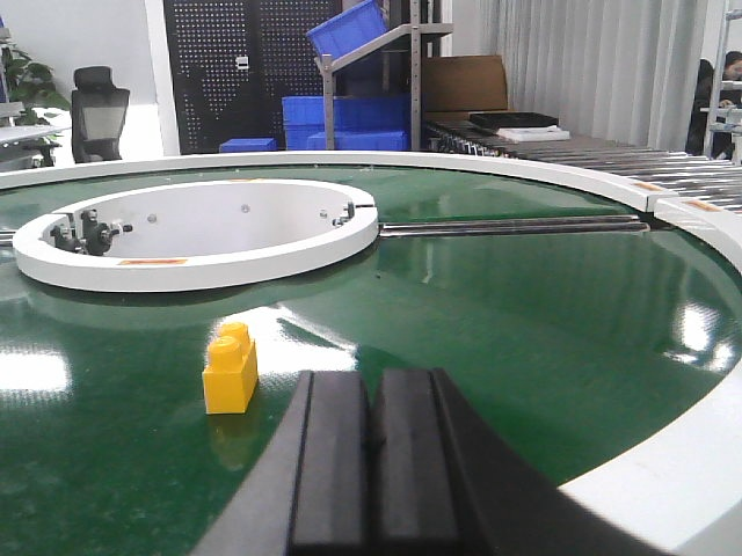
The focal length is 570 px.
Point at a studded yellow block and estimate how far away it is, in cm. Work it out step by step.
Pixel: (230, 373)
Opposite edges: (229, 323), (229, 412)
Apparent span = 412 - 323 = 89 px
Physical span ≈ 7.1 cm
Distance from the camera = focal length · physical span / apparent span = 570 · 7.1 / 89 = 45.5 cm
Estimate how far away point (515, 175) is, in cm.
146.0
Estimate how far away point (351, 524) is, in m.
0.08
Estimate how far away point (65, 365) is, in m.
0.54
